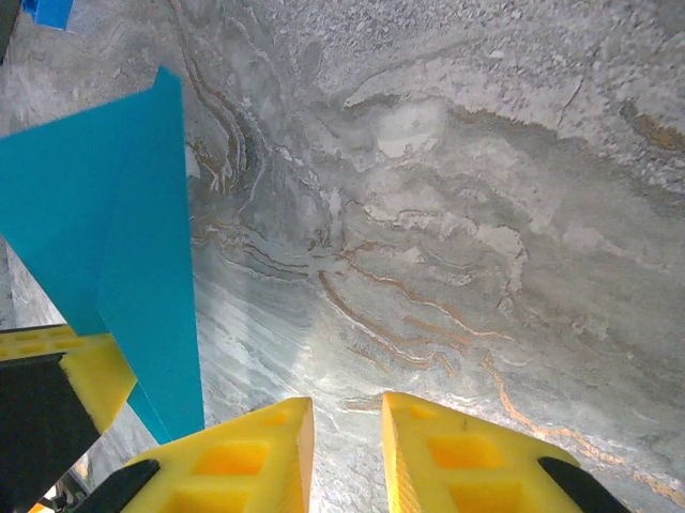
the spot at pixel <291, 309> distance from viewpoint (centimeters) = 17.1
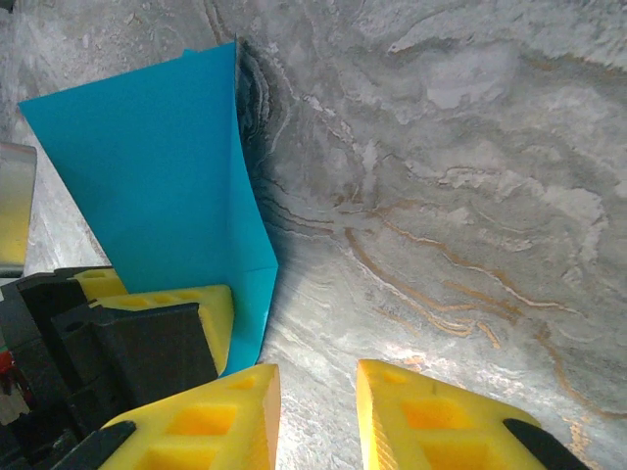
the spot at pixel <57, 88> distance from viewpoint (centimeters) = 35.9
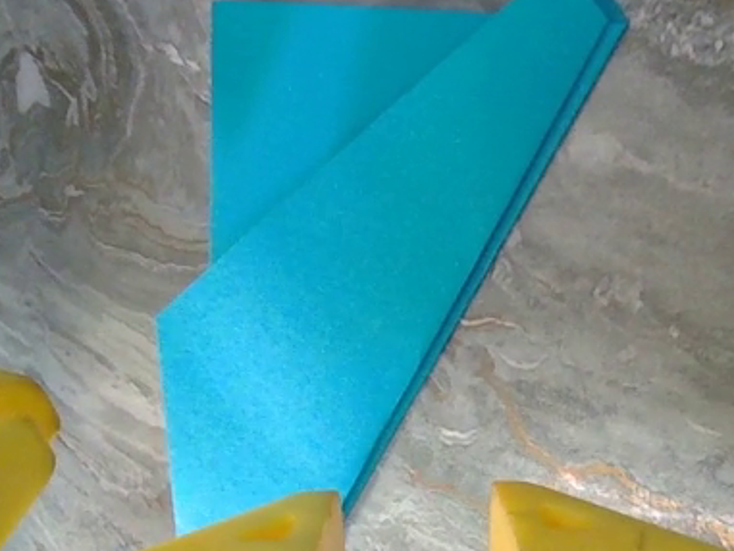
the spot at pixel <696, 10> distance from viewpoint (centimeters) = 9.3
